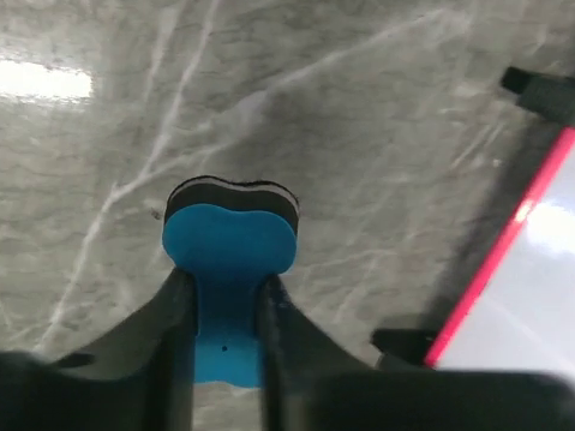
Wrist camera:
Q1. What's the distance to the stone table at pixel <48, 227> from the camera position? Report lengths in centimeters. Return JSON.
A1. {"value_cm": 18.9}

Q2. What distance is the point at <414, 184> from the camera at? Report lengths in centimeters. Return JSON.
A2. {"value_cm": 22.1}

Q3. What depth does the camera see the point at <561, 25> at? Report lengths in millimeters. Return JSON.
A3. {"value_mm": 196}

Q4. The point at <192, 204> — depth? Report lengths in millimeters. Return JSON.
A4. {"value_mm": 122}

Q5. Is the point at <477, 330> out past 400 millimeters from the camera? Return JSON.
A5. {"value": false}

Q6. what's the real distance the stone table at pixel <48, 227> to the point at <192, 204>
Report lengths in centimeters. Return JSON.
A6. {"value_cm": 10.1}

